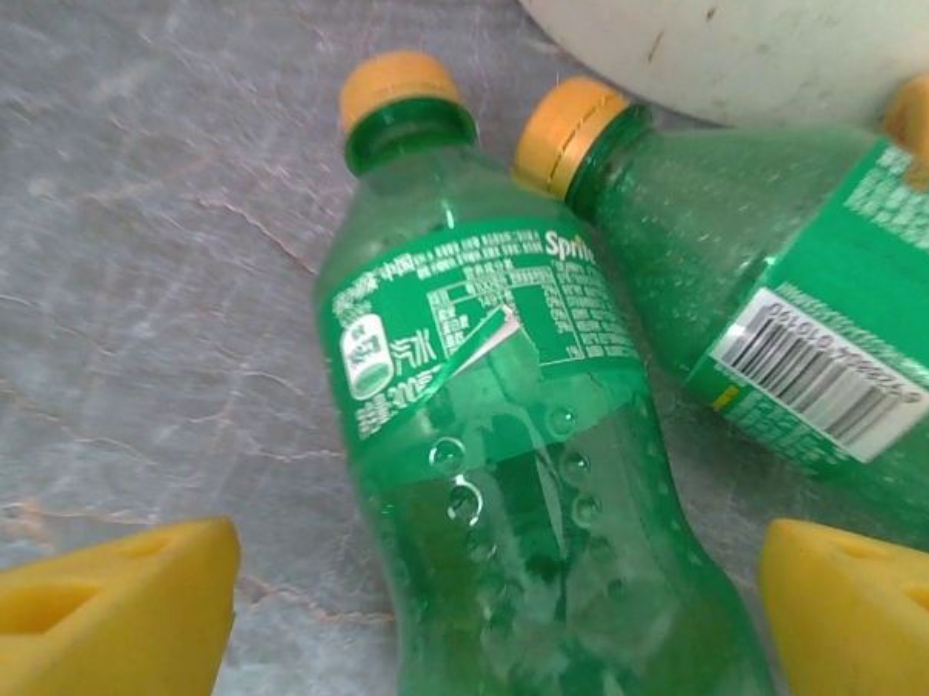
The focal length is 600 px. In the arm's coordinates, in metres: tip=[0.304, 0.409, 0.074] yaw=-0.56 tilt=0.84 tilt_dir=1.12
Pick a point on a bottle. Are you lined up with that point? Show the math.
Bottle: at (548, 569)
Going straight down, the gripper lands at: (500, 548)
Gap right in the picture ≈ 0.007 m
Gap up in the picture ≈ -0.002 m
Picture right, in the arm's axes = (cos(yaw), sin(yaw)) = (cos(-0.56), sin(-0.56)) = (0.847, -0.531)
Picture up, in the arm's axes = (-sin(yaw), cos(yaw)) = (0.531, 0.847)
Move = gap right × picture right + gap up × picture up = 0.007 × (0.847, -0.531) + (-0.002) × (0.531, 0.847) = (0.005, -0.005) m
Target = tip + move = (0.304, 0.409) + (0.005, -0.005) = (0.309, 0.404) m
Distance to move = √(0.005² + (-0.005)²) = 0.007 m
Lined up (within 0.02 m)? 0.007 < 0.02, so yes
